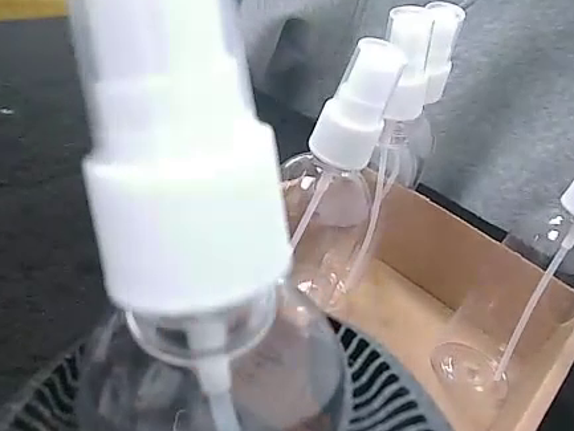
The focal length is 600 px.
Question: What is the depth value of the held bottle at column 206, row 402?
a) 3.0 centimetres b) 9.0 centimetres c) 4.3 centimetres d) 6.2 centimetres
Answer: b

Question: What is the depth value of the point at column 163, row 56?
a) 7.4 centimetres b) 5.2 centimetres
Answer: a

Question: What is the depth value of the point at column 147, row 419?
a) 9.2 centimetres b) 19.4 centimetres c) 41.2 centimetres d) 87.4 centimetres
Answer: a

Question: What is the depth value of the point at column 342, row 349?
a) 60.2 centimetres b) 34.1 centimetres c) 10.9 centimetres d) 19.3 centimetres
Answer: c

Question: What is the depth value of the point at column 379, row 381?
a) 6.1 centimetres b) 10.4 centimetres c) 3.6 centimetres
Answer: b

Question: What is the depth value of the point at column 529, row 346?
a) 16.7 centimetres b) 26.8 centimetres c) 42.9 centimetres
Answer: b

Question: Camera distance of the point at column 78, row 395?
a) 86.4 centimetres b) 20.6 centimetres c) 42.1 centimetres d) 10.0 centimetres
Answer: d

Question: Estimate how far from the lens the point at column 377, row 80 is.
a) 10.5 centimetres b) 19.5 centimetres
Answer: b

